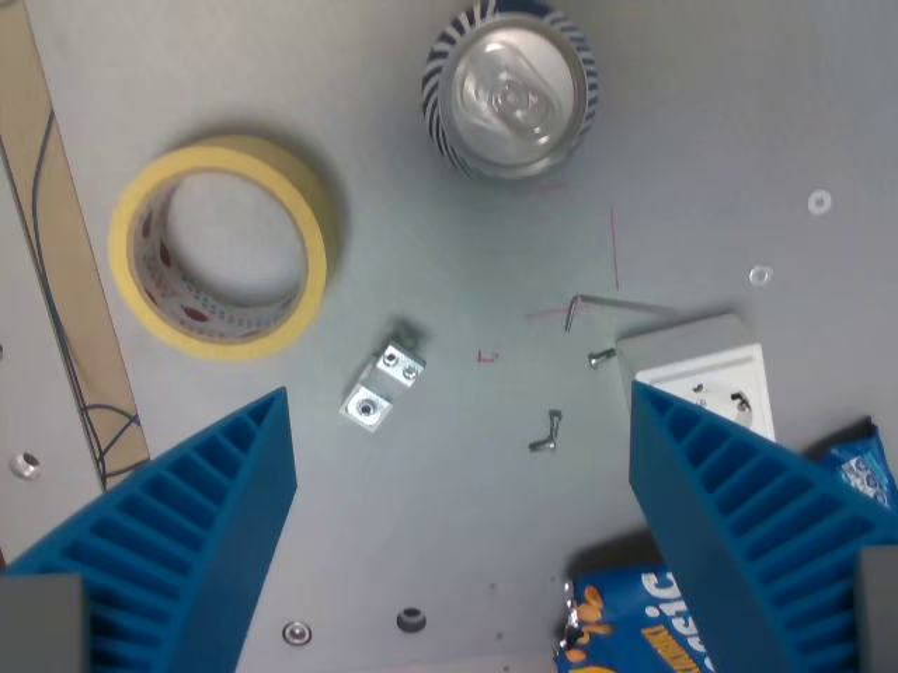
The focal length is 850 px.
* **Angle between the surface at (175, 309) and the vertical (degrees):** 3 deg
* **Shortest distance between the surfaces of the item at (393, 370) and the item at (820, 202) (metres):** 0.207 metres
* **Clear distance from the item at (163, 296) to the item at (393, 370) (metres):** 0.041 metres
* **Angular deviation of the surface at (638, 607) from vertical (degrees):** 83 deg
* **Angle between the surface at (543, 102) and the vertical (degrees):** 89 deg
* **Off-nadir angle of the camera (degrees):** 19 deg
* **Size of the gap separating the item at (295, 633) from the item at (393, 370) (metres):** 0.148 metres
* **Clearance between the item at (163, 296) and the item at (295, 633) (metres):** 0.192 metres
